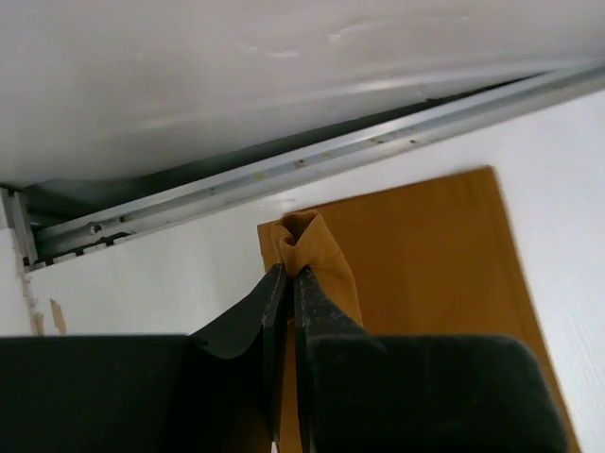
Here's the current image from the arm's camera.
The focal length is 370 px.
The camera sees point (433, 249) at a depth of 30.0 centimetres.
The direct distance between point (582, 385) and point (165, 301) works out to 34.1 centimetres.
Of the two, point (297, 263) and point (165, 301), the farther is point (165, 301).
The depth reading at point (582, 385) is 28.7 centimetres.
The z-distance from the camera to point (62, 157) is 29.5 centimetres.
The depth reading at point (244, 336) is 7.7 centimetres.
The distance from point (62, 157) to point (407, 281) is 29.6 centimetres.
